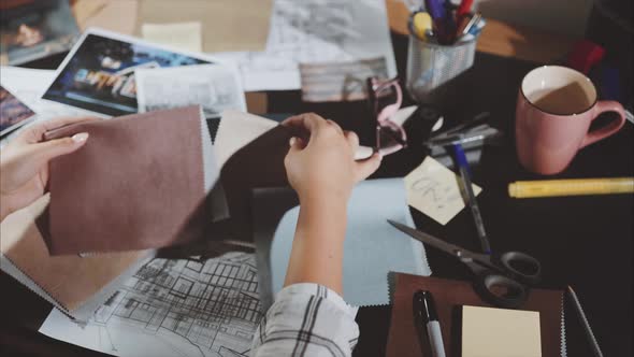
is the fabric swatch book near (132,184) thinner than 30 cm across yes
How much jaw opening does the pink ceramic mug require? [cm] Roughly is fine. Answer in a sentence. The real-world width of the pink ceramic mug is close to 9 cm.
